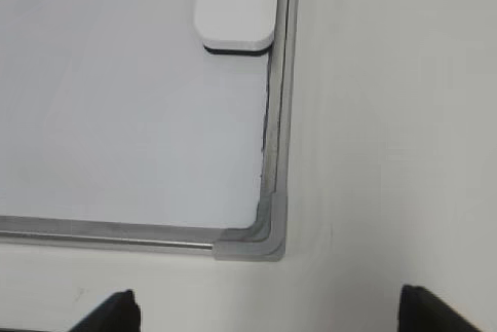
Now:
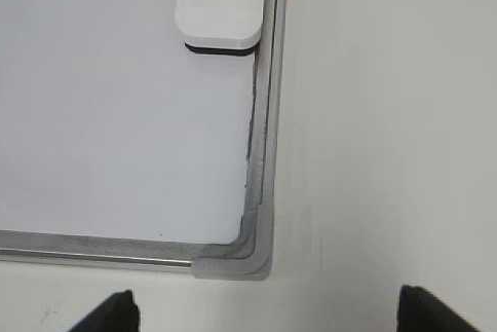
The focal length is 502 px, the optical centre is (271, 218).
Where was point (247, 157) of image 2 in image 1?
[262, 149]
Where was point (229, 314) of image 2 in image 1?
[247, 292]
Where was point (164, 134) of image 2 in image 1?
[186, 129]
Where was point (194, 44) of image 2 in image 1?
[212, 46]
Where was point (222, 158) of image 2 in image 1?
[239, 151]
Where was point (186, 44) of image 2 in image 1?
[204, 46]
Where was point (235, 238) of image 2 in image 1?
[252, 223]
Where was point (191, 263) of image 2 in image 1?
[212, 246]
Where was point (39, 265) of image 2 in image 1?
[75, 249]
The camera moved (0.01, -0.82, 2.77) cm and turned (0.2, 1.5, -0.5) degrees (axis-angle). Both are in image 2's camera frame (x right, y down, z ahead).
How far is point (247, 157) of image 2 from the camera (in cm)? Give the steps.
Match in image 1: (262, 149)
Lens distortion: small
With the camera's turn undone = (262, 149) rotated by (-0.2, -1.5, 0.5) degrees = (249, 151)
Disparity in y = 151 - 157 = -6 px, too small to triangulate
Estimated depth ≈ 33.2 cm
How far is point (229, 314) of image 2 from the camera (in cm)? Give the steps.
Match in image 1: (247, 292)
Lens distortion: small
With the camera's turn undone = (247, 292) rotated by (-0.2, -1.5, 0.5) degrees = (233, 294)
Disparity in y = 294 - 314 = -20 px
Pixels from centre = 294 - 218 = 76 px
Depth = (focal length * move down - pixels from centre * move ahead) / disparity = (502 * (-0.82) - 76 * 2.77) / (-20) = (-411.64 - 210.52) / (-20) = -622.16 / (-20) = 31.1 cm
